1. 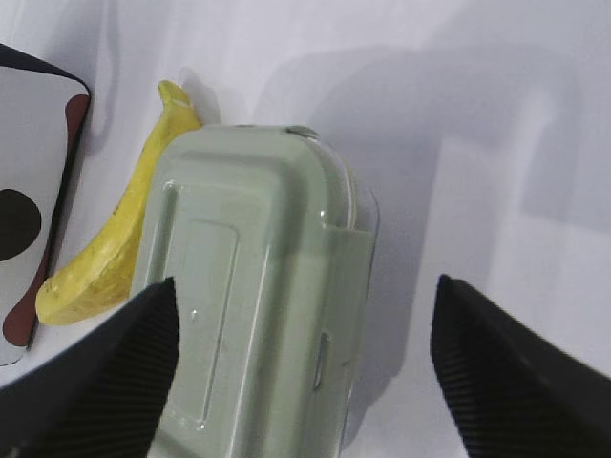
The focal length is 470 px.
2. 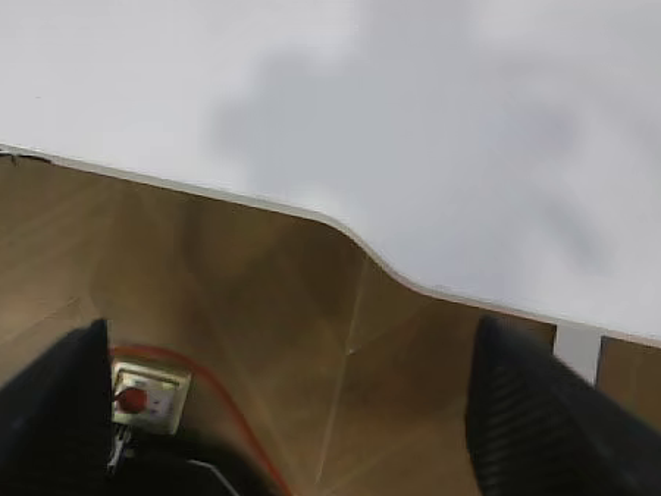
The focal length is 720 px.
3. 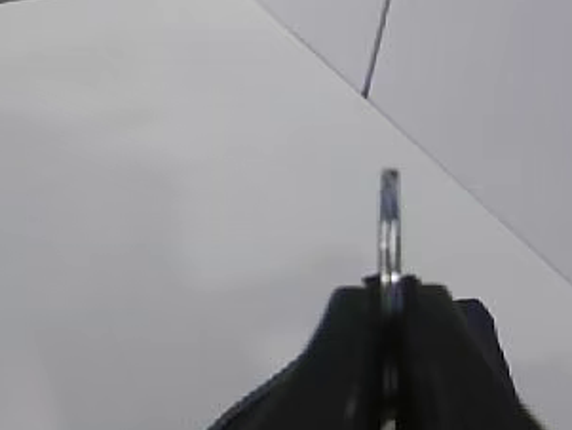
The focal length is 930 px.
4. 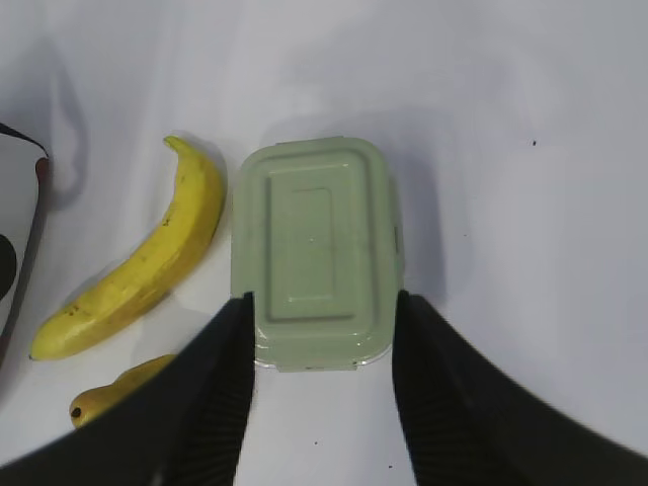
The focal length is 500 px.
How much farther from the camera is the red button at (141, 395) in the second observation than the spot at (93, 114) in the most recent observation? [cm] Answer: 67.9
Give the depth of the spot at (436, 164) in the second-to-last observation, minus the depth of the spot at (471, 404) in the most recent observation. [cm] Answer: 60.3
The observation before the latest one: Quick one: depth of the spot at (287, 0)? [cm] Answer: 73.1
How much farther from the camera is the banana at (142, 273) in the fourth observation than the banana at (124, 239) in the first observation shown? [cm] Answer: 9.3
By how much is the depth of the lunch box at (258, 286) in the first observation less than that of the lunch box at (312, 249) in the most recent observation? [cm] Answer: 15.0
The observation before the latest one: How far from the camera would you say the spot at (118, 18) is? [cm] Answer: 77.8
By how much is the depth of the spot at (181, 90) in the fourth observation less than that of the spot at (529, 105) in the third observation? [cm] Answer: 12.8
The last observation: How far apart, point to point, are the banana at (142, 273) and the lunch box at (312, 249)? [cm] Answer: 12.8
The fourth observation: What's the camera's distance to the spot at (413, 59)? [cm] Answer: 39.6
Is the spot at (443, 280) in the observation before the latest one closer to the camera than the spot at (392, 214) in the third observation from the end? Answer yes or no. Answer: No
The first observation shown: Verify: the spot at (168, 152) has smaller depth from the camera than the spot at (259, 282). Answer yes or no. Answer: No
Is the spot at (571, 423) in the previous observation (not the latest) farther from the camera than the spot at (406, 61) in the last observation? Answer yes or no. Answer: Yes
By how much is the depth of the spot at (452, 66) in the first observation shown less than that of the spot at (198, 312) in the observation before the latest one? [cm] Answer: 36.0
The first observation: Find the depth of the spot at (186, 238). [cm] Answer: 18.2
